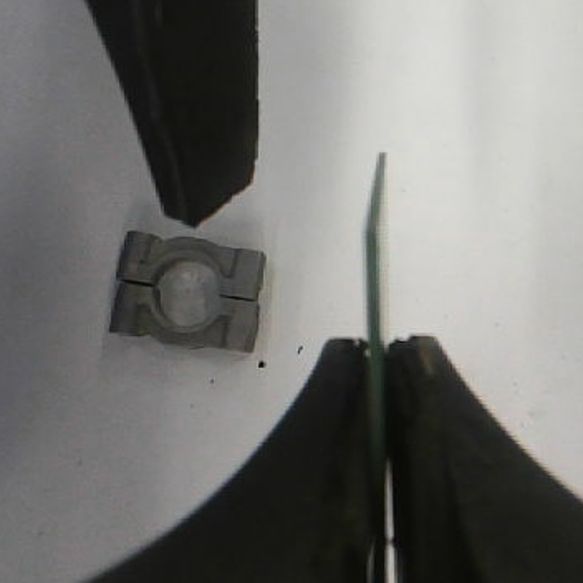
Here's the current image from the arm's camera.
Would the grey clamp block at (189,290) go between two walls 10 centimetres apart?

yes

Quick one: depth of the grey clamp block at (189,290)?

30.6 centimetres

